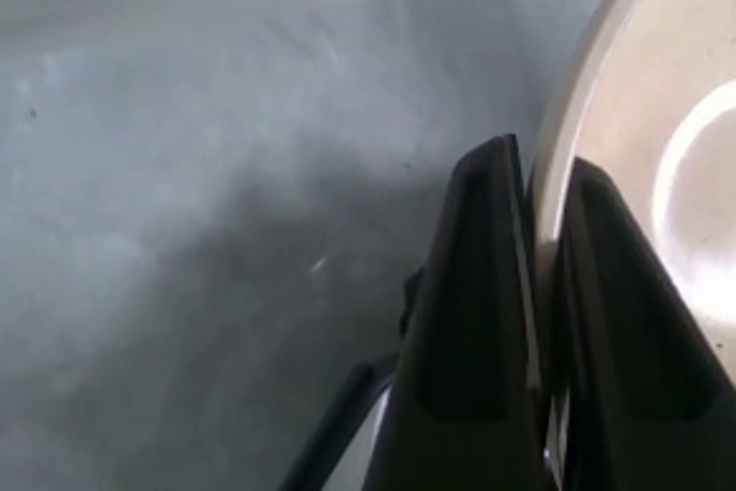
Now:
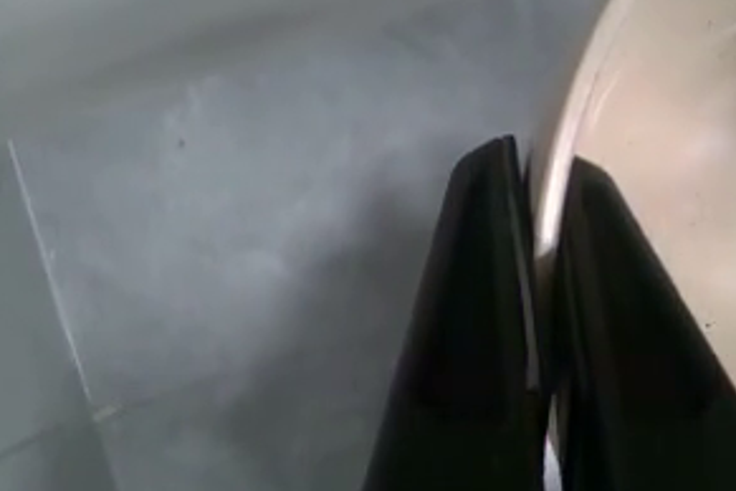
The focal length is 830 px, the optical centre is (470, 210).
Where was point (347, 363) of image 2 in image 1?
[201, 354]
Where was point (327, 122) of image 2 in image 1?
[198, 106]
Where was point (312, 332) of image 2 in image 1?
[165, 322]
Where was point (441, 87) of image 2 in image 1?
[317, 82]
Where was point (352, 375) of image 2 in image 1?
[205, 367]
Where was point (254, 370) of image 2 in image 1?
[98, 360]
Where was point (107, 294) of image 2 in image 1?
out of view
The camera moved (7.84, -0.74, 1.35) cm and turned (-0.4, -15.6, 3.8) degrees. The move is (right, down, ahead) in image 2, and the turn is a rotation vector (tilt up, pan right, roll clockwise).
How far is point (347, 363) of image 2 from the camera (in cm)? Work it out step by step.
In image 1: (201, 354)
Lens distortion: small
With the camera's turn undone = (201, 354) rotated by (0.4, 15.6, -3.8) degrees = (445, 351)
Parallax in x = 445 - 347 = 98 px
Pixels from centre = 445 - 470 = -25 px
Depth = (focal length · move right - pixels from centre · move ahead) / parallax = (830 · 7.84 - (-25) · 1.35) / 98 = (6507.2 - (-33.75)) / 98 = 6540.95 / 98 = 66.7 cm
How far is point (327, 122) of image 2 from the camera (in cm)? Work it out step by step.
In image 1: (198, 106)
Lens distortion: small
With the camera's turn undone = (198, 106) rotated by (0.4, 15.6, -3.8) degrees = (427, 115)
Parallax in x = 427 - 327 = 100 px
Pixels from centre = 427 - 470 = -43 px
Depth = (focal length · move right - pixels from centre · move ahead) / parallax = (830 · 7.84 - (-43) · 1.35) / 100 = (6507.2 - (-58.05)) / 100 = 6565.25 / 100 = 65.7 cm
